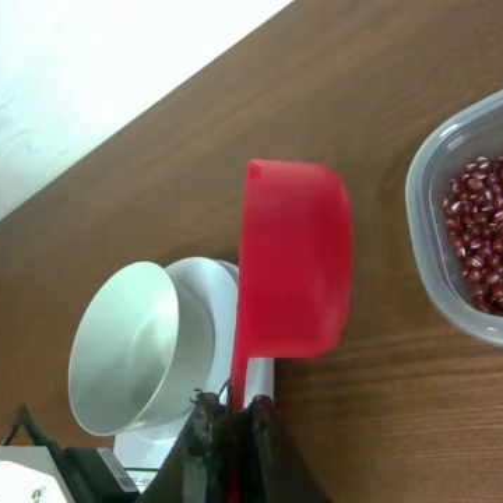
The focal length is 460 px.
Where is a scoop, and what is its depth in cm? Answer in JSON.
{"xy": [295, 214], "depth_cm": 9.4}
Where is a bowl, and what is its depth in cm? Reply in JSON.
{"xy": [143, 343], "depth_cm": 36.4}
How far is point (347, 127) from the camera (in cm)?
37.1
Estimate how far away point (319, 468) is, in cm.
27.6
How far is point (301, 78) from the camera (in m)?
0.434
